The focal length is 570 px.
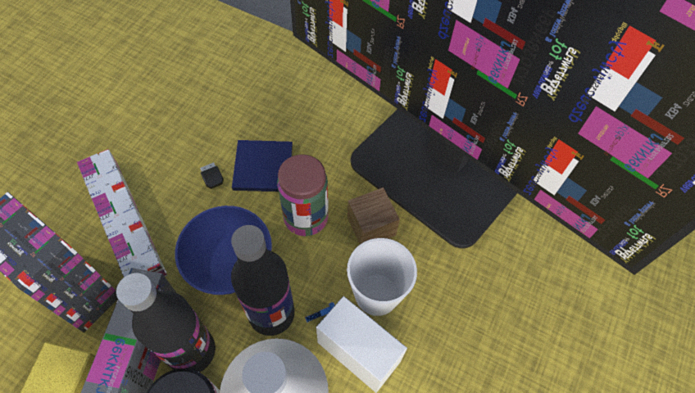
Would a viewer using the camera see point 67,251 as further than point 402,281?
No

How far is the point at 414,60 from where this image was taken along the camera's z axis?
0.69 m

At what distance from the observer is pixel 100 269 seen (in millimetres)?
754

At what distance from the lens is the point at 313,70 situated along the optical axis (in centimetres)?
92.2

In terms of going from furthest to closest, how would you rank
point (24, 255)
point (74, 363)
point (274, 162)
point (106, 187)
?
point (274, 162), point (106, 187), point (74, 363), point (24, 255)

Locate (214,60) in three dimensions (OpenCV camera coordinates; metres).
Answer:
(-0.216, -0.221, 0.927)

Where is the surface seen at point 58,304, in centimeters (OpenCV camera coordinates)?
(-32.1, 12.1, 63.6)

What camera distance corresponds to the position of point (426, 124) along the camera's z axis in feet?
2.52

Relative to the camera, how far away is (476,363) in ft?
2.32

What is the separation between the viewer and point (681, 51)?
1.487 feet

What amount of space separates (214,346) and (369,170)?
0.32m

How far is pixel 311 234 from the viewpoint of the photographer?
77.6 cm

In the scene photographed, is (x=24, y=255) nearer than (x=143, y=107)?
Yes

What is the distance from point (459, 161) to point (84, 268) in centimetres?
49.3

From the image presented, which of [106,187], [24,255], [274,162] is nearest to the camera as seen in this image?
[24,255]

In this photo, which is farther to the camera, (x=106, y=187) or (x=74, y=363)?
(x=106, y=187)

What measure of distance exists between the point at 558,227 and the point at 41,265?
25.35 inches

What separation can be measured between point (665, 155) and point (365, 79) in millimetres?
400

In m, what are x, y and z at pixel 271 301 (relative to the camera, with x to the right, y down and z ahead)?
(-0.080, 0.112, 0.607)

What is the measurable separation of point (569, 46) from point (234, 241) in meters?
0.36

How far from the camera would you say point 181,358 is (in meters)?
0.62

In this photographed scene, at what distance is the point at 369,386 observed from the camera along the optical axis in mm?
687

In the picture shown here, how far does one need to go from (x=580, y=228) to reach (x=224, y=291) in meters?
0.44
